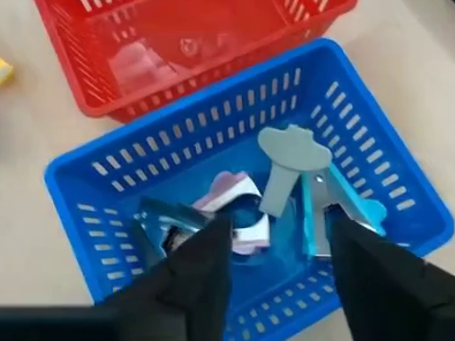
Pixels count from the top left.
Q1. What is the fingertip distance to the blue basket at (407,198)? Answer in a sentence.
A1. Measured at the fingertips, my distance to the blue basket at (407,198) is 100 mm.

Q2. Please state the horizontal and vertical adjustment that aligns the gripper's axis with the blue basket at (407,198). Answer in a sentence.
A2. The in-plane displacement from the gripper axis to the blue basket at (407,198) amounts to 67 mm to the right and 22 mm down.

